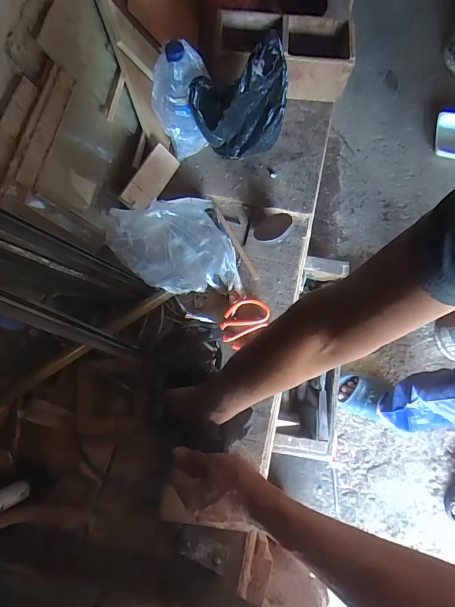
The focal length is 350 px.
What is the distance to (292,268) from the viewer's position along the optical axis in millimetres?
726

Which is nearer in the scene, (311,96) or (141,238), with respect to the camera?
(141,238)

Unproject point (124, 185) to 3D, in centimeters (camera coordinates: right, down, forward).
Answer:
(-21.4, -24.5, 73.9)

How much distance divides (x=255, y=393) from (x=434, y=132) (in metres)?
1.383

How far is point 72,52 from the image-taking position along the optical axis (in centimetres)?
64.4

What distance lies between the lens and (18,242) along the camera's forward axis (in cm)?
38.2

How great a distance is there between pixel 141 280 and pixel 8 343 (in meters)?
0.225

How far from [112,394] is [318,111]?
2.467 ft

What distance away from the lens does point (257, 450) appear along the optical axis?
626mm

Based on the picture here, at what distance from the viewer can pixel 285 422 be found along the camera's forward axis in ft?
2.914

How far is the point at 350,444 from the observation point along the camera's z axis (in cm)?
108.7

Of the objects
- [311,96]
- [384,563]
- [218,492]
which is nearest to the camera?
[384,563]

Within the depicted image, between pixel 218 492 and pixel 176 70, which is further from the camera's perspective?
pixel 176 70

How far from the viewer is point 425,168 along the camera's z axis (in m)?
1.303

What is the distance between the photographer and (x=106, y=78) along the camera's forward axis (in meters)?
0.691

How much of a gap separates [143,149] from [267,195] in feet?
0.917

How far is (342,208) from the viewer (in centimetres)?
126.7

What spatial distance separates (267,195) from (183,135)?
0.211 meters

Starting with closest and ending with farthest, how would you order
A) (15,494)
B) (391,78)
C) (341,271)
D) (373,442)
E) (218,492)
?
(218,492) → (15,494) → (341,271) → (373,442) → (391,78)

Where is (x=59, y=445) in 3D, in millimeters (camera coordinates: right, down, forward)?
(-291, 245, 613)

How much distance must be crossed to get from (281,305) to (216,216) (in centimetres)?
22.9

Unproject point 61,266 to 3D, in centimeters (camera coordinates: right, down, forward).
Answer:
(-21.2, -4.8, 45.2)
